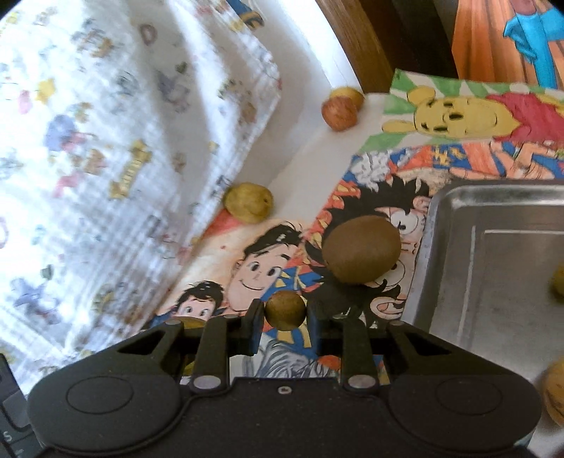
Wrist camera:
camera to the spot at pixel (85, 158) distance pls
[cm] 20.4 cm
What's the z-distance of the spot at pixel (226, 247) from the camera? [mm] 351 mm
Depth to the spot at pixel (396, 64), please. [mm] 406 mm
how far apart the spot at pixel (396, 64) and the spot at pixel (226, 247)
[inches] 18.8 in
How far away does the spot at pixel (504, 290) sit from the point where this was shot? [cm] 14.0 cm
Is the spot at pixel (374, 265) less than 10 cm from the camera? no
